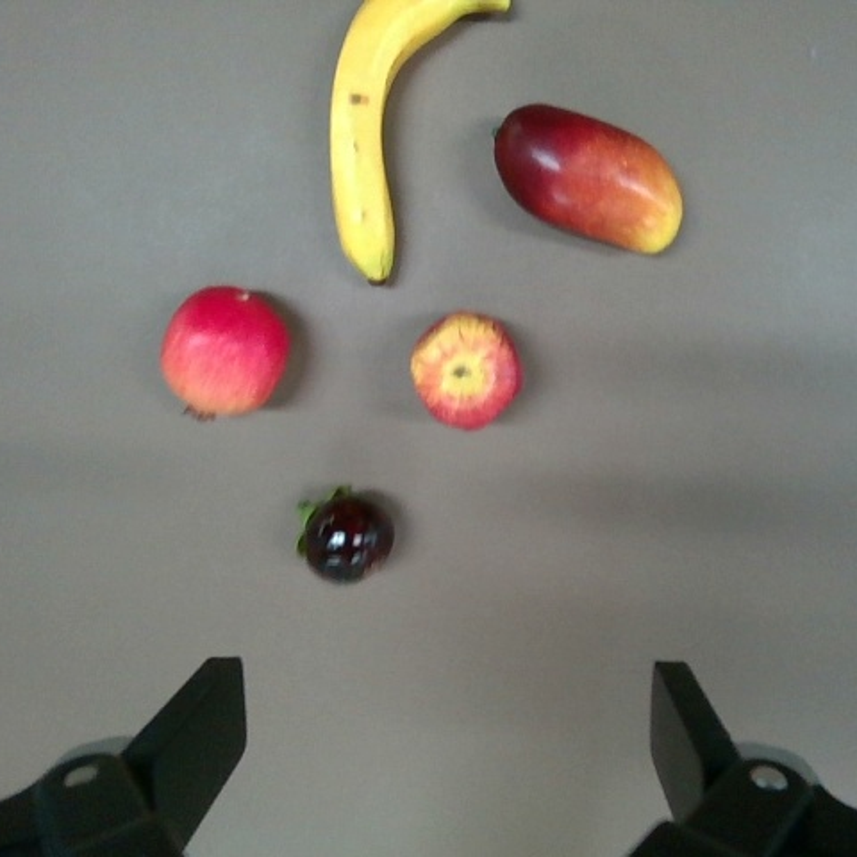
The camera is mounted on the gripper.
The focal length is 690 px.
Considering the banana and the apple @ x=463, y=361, the object farther from the gripper's fingertips is the banana.
In image coordinates, the gripper lies on the following side of the red fruit @ x=225, y=347: right.
Vertical direction of the red fruit @ x=225, y=347 from the banana in the frame: down
